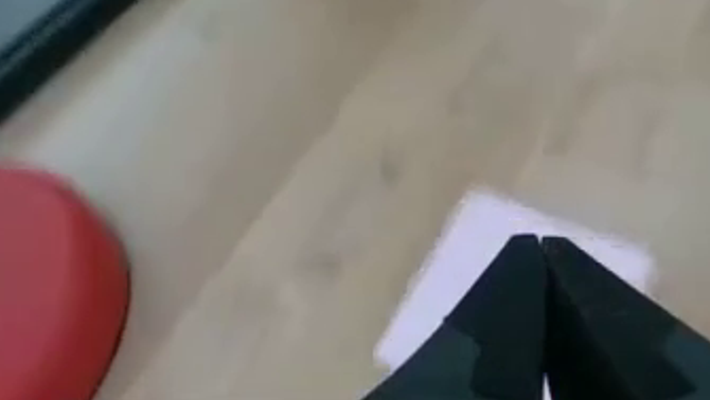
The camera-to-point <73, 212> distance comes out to 0.295 m.
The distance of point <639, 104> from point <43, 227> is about 0.251 m.
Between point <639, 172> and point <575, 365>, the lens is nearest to point <575, 365>.
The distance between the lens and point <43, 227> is 0.293 m.
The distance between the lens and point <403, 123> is 0.317 m.
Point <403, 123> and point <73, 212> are 0.139 m apart.
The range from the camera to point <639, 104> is 0.290 m.
